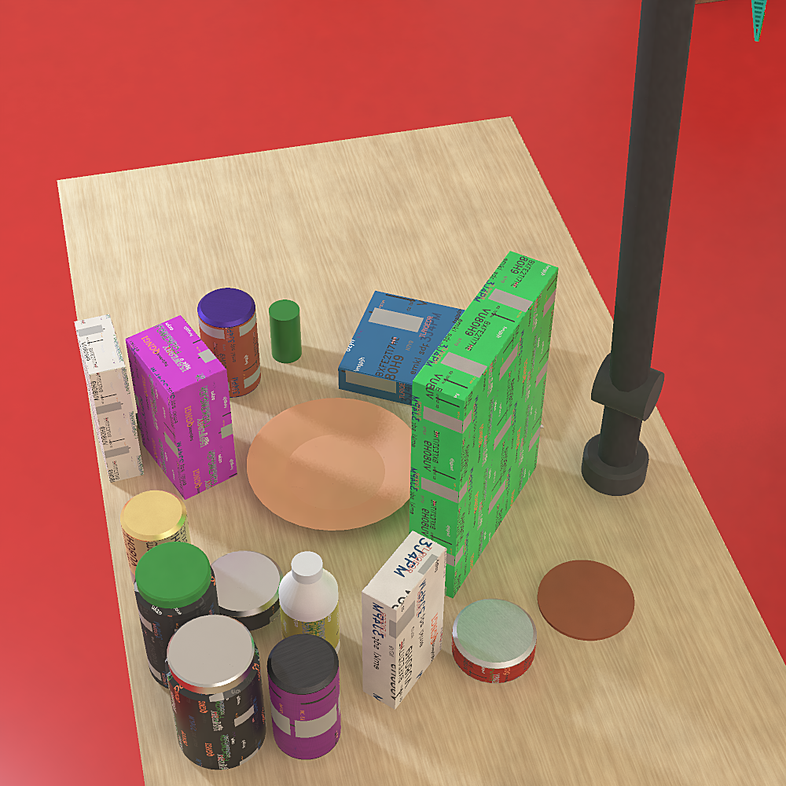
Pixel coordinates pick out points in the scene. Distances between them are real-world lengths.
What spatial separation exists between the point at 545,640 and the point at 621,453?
233 mm

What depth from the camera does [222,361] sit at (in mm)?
1752

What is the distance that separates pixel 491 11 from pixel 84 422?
155.8 cm

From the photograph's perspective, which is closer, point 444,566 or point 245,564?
point 444,566

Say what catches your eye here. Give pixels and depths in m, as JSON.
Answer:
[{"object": "jar", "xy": [171, 596], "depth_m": 1.409}, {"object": "plate", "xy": [332, 464], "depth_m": 1.723}]

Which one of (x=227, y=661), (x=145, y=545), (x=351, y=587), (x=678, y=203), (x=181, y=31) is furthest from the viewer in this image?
(x=181, y=31)

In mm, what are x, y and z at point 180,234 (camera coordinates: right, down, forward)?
(-280, -209, 2006)

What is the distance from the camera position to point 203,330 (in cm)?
173.4

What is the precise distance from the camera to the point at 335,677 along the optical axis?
1394mm

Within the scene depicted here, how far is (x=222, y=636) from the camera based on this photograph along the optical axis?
4.563 ft

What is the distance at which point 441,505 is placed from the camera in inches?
59.17

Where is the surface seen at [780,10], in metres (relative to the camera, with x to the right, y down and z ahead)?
(0.930, -0.917, 3.654)

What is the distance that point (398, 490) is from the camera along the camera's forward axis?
5.522 ft

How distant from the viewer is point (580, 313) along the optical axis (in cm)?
190.6

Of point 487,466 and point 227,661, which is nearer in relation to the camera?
point 227,661

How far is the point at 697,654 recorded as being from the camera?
155.3 centimetres

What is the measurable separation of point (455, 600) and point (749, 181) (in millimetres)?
1860

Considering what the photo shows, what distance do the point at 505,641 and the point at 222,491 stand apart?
0.377m
